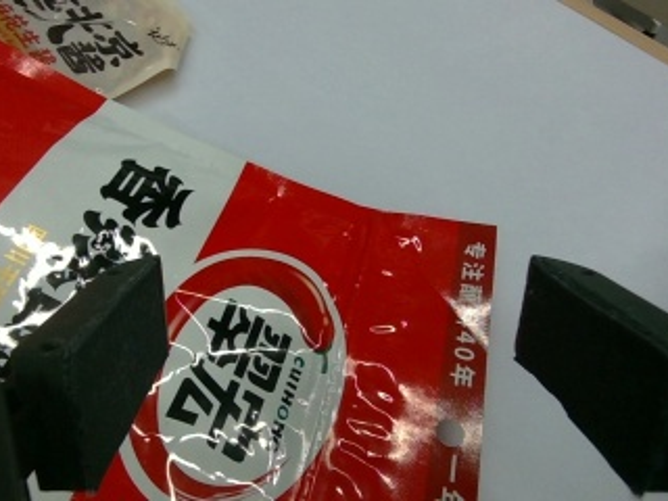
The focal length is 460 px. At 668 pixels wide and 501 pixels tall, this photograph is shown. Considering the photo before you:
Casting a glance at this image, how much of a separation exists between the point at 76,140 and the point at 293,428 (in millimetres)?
118

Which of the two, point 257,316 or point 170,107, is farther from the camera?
point 170,107

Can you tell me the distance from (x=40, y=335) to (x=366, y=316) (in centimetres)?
10.7

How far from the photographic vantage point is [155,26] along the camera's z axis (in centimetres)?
20.4

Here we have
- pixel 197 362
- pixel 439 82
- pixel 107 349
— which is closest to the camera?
pixel 107 349

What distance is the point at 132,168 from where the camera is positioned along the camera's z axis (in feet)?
0.499

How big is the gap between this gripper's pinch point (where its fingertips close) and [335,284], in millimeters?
46

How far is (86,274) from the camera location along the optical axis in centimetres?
13.0

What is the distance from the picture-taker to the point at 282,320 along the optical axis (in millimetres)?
148

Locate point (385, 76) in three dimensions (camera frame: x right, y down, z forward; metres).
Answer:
(0.026, -0.091, 0.240)

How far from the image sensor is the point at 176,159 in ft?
0.537

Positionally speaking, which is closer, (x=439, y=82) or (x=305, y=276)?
(x=305, y=276)

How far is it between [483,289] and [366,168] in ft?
0.239

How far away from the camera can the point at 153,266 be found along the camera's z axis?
8.7 centimetres

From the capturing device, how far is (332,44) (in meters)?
0.243

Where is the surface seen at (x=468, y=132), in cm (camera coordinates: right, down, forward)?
(6.7, -5.9, 23.2)

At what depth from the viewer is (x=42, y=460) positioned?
6.1cm

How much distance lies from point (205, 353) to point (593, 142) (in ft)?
0.769

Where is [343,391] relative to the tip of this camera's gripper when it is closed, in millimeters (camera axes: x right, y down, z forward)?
(1, 37, 26)

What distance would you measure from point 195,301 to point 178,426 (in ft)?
0.126

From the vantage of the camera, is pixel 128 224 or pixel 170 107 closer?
pixel 128 224

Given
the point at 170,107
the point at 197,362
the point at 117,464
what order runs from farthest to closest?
1. the point at 170,107
2. the point at 197,362
3. the point at 117,464

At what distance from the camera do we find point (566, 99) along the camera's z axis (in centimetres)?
27.3

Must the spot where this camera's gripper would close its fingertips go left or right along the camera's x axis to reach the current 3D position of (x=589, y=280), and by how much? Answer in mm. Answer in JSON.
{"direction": "right", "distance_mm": 46}

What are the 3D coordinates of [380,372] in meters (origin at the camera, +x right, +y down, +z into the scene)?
(0.015, 0.038, 0.144)

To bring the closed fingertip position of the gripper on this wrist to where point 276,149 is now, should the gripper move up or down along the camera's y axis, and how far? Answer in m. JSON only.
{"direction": "up", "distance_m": 0.049}
